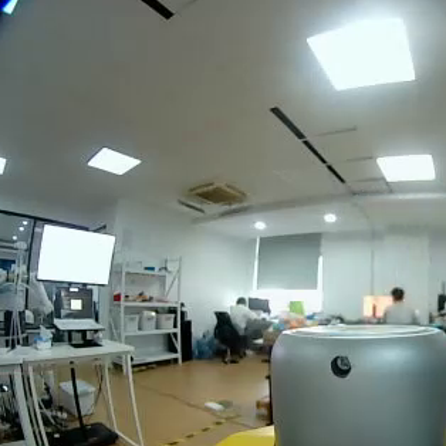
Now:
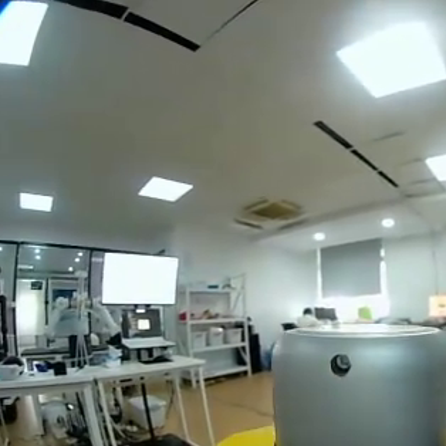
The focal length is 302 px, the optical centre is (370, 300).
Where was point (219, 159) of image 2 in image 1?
[170, 136]
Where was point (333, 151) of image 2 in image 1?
[285, 139]
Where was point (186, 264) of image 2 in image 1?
[124, 243]
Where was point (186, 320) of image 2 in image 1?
[120, 301]
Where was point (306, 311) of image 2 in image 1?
[239, 301]
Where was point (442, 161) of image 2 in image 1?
[393, 161]
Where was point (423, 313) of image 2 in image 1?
[357, 312]
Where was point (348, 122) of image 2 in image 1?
[305, 112]
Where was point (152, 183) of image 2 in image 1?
[102, 154]
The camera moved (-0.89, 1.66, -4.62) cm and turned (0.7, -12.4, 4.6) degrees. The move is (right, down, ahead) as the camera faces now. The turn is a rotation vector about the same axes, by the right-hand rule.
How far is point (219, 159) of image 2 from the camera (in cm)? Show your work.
In image 1: (170, 136)
Lens distortion: too large to triangulate
Estimated depth ≈ 260.7 cm
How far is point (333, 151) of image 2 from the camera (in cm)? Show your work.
In image 1: (285, 139)
Lens distortion: too large to triangulate
Estimated depth ≈ 279.4 cm
